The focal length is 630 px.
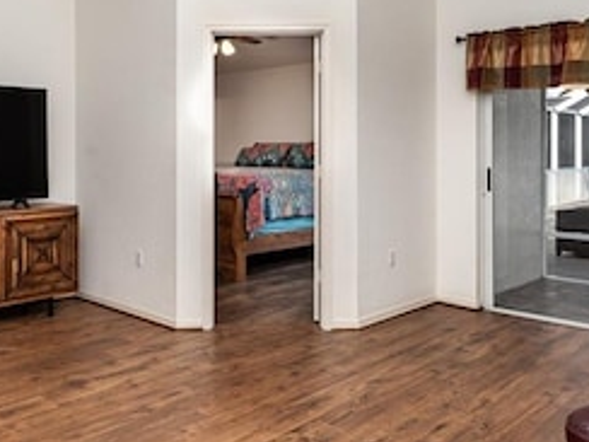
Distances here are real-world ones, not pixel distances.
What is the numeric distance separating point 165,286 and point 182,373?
3.16 feet

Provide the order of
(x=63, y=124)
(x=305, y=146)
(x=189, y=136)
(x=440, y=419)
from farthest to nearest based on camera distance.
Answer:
(x=305, y=146), (x=63, y=124), (x=189, y=136), (x=440, y=419)

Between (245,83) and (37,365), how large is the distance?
6.44 m

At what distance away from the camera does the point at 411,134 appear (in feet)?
16.1

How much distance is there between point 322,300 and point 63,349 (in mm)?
1743

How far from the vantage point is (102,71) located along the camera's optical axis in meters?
4.79

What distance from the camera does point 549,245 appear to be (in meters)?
5.43

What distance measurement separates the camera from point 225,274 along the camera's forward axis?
19.6 ft

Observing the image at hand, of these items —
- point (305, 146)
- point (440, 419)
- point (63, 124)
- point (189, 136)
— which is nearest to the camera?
point (440, 419)

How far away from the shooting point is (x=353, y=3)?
4.25 metres

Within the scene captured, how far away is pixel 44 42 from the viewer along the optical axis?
16.0ft

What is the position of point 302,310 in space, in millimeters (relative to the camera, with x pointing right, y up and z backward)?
(43, -654, -4945)

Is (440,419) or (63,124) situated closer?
(440,419)

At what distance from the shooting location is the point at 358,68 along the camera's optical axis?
4325 mm

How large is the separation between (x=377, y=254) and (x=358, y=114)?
103cm

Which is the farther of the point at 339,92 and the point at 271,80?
the point at 271,80

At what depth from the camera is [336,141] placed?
440 centimetres

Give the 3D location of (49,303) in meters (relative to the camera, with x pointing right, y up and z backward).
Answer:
(-1.87, -0.60, -4.74)

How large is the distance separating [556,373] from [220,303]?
2.46m

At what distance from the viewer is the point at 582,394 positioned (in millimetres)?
3460

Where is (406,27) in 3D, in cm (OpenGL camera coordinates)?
(85, 151, -479)

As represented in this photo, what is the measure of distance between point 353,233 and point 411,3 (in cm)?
188

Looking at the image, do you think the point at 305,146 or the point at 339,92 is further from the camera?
the point at 305,146
